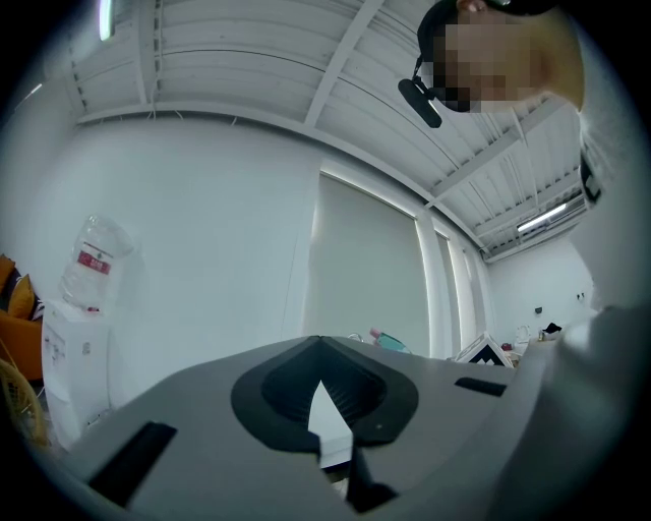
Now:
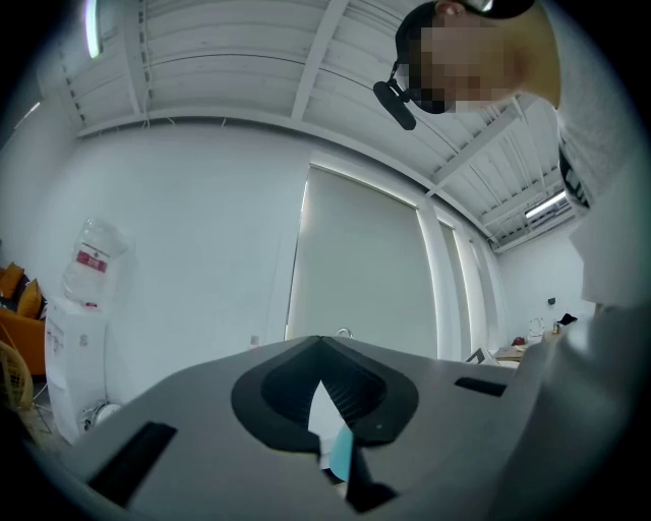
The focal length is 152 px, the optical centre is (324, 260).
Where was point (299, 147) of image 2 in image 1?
[310, 153]
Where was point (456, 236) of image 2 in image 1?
[450, 246]
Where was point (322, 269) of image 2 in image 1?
[330, 276]
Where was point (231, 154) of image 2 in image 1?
[243, 155]
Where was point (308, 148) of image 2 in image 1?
[318, 155]
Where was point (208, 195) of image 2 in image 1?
[220, 198]
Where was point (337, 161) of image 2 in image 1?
[345, 170]
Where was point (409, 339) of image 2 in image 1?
[406, 343]
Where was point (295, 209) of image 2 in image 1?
[308, 217]
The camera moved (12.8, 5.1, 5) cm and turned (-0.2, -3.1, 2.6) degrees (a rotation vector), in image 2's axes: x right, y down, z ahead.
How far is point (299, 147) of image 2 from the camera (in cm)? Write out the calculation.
Match in image 1: (310, 153)
Lens distortion: too large to triangulate
Estimated depth ≈ 129.3 cm
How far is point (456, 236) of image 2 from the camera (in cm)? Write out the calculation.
Match in image 1: (450, 246)
Lens distortion: too large to triangulate
Estimated depth ≈ 215.7 cm
